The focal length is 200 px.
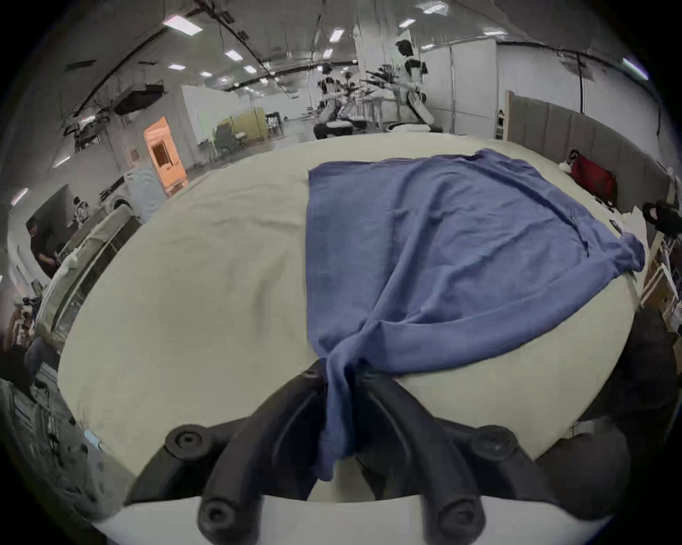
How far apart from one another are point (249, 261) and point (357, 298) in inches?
5.44

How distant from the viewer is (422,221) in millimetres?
216

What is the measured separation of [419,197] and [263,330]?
0.856ft

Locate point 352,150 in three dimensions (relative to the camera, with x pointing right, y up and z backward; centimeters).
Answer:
(3.4, 39.1, -56.4)

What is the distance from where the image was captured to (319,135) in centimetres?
306.8

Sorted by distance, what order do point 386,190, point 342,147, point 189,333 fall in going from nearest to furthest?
point 189,333 < point 386,190 < point 342,147

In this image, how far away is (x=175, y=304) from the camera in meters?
0.187

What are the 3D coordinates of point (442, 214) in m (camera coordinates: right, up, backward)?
(0.129, 0.075, -0.232)

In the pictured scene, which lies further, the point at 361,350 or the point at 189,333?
the point at 189,333

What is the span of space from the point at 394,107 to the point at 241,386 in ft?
17.135

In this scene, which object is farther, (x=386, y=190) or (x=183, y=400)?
(x=386, y=190)

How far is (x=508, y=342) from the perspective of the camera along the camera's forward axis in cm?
10.6

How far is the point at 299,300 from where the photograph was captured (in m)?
0.170

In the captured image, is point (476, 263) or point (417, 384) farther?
point (476, 263)

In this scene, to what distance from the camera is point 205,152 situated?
15.152ft

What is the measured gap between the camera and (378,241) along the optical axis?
8.20 inches

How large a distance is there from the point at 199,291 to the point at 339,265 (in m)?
0.164

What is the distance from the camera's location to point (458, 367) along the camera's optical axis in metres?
0.107

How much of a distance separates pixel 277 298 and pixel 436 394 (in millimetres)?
147

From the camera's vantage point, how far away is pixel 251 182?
0.465 metres

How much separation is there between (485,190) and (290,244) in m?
0.338

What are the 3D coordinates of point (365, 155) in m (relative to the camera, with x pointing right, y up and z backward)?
(0.067, 0.328, -0.497)

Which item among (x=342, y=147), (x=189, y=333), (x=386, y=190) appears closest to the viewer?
(x=189, y=333)
